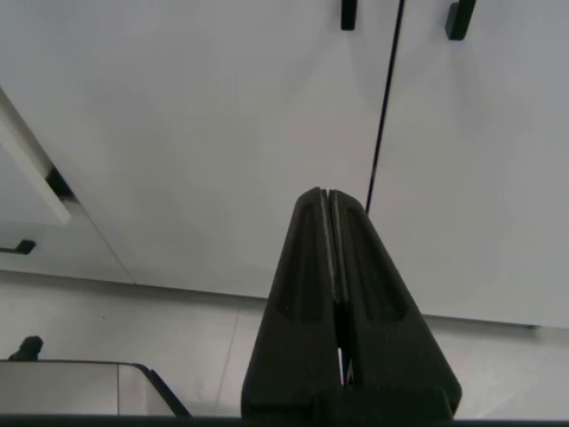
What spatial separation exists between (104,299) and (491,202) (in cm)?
67.8

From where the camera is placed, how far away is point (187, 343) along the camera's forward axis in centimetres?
68.2

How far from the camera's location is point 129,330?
2.306 ft

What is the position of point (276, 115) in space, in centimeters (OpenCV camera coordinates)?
(-0.6, -9.2, 36.5)

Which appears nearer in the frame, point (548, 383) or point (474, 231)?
point (474, 231)

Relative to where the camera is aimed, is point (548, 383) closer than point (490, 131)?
No

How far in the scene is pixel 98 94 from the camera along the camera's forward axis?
1.223ft

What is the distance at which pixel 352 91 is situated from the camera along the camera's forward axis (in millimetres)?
336

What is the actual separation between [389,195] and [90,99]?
12.70 inches

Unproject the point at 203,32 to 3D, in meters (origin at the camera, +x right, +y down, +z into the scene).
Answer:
(-0.065, -0.145, 0.311)

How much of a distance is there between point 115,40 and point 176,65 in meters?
0.051

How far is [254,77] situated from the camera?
1.106 feet

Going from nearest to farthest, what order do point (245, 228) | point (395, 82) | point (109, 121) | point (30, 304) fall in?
point (395, 82) → point (109, 121) → point (245, 228) → point (30, 304)

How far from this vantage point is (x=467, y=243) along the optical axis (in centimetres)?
47.9

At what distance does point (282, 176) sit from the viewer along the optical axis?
0.427 metres

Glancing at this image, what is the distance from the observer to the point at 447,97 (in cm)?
32.9

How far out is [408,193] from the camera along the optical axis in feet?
1.394

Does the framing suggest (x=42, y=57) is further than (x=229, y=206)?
No

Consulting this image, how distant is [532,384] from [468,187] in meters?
0.426

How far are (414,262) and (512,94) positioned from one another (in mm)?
267

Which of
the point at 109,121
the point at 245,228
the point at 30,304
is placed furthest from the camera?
the point at 30,304

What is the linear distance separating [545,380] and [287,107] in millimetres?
626

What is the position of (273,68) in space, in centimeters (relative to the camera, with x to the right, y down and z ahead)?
(-0.9, -12.3, 32.8)
